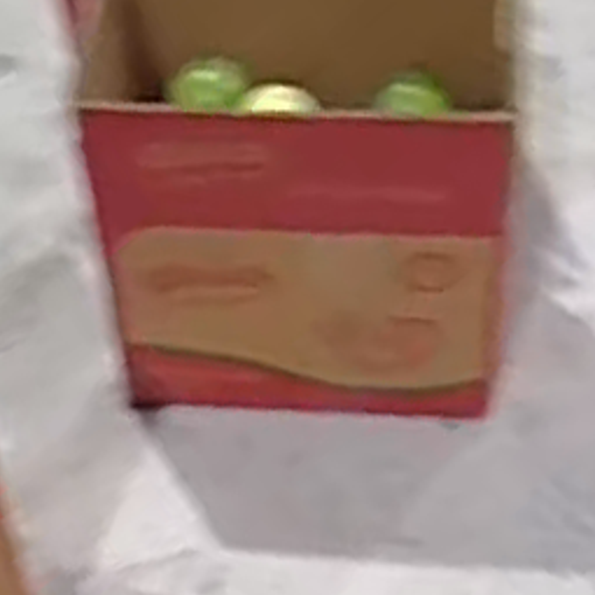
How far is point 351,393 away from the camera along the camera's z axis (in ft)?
3.443

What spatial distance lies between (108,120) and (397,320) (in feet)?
0.794

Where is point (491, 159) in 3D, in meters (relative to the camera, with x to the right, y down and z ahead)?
(0.112, -0.080, 0.877)

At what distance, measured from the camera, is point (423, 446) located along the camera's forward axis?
103.8 cm

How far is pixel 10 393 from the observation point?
1094 mm

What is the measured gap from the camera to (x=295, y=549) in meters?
1.022

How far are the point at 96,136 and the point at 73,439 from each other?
27.0 centimetres

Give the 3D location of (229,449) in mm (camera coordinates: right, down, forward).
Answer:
(-47, 106, 1048)

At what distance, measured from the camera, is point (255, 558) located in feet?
3.220

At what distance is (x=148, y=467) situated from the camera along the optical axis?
1.039 metres

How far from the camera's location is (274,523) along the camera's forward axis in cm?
102.8

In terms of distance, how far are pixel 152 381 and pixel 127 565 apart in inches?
5.44

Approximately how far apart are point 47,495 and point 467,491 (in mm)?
286

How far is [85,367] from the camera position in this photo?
3.648ft

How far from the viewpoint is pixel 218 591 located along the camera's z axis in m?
0.969

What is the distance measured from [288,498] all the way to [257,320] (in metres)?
0.129

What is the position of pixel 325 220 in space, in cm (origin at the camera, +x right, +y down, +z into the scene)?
(1.7, -4.7, 91.6)
